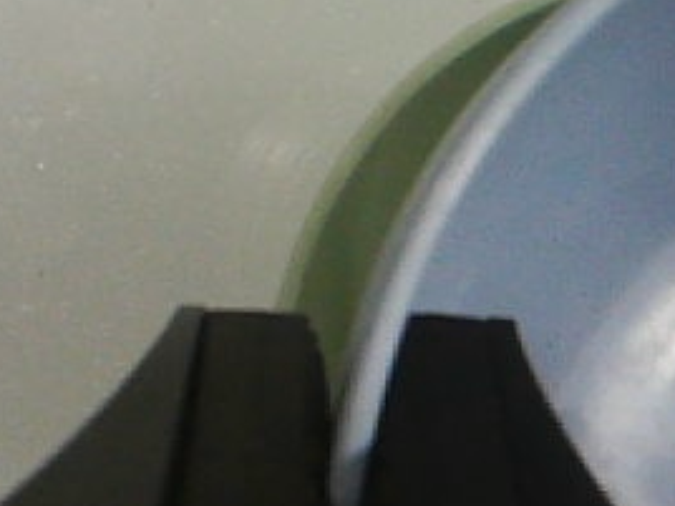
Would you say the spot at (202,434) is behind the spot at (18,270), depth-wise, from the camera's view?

no

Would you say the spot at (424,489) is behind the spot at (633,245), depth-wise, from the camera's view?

no

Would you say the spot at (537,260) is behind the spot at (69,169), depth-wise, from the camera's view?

no

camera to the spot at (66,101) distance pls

224 millimeters

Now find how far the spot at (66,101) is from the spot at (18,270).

32 millimeters

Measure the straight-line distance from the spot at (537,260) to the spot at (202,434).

60 millimeters

